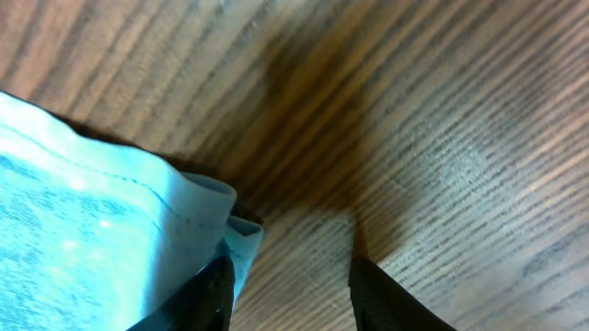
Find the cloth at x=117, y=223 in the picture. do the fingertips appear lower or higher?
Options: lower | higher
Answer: lower
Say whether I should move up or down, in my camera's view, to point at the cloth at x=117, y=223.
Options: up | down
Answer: up
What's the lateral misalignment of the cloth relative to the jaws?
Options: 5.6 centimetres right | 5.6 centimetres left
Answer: 5.6 centimetres left
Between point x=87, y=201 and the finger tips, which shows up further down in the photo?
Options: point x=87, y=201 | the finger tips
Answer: the finger tips
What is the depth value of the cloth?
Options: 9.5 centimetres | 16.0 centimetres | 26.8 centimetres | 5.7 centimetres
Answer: 9.5 centimetres
